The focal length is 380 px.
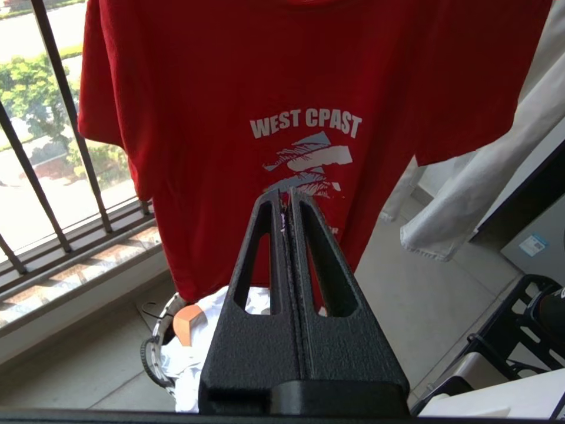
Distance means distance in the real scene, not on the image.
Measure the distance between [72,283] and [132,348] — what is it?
25.5cm

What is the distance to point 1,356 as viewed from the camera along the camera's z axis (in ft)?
2.75

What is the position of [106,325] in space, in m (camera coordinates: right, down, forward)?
(-0.488, 0.315, 1.041)

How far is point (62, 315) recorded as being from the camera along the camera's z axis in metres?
0.92

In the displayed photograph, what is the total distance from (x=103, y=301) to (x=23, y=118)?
0.53 meters

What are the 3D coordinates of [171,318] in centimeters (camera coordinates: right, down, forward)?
(-25.3, 24.4, 87.2)

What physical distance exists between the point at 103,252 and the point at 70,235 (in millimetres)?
107

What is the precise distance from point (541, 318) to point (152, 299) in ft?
3.03

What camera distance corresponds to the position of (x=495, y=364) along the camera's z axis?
600 mm

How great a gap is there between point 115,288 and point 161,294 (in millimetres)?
155

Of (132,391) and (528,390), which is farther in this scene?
(132,391)

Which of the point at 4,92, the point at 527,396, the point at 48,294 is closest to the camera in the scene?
the point at 527,396

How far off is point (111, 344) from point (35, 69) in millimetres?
719

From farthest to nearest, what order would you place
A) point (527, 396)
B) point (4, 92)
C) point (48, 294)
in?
point (48, 294)
point (4, 92)
point (527, 396)

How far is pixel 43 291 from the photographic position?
0.86 m

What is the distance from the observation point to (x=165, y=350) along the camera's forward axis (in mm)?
851

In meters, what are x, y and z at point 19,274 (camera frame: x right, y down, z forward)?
(-0.588, 0.139, 0.823)

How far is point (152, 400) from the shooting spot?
948mm

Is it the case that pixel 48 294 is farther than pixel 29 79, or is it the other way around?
pixel 48 294

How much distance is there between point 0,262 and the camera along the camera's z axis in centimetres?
80.6

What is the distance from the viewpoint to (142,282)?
1081 mm

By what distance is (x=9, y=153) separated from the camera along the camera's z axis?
682 millimetres

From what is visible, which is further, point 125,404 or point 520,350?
point 125,404
